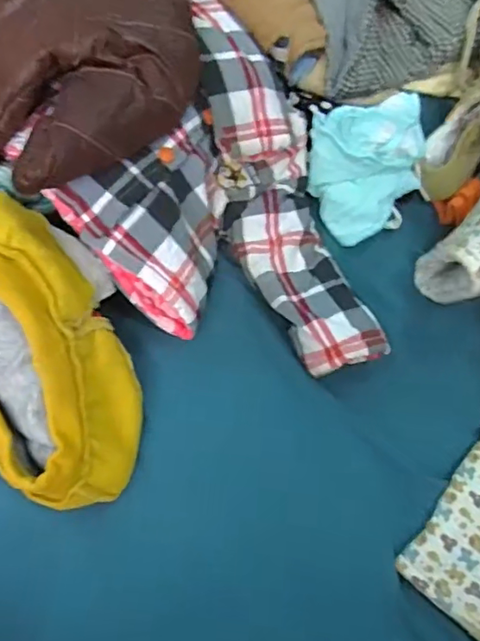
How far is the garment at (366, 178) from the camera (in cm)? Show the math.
Edges: (353, 105), (353, 246)
Actual size ≈ 15.9 cm
Size in pixels = 246 - 105 = 141 px
Focal length ≈ 550 px
Depth = focal length × actual size / size in pixels = 550 × 15.9 / 141 = 62.0 cm
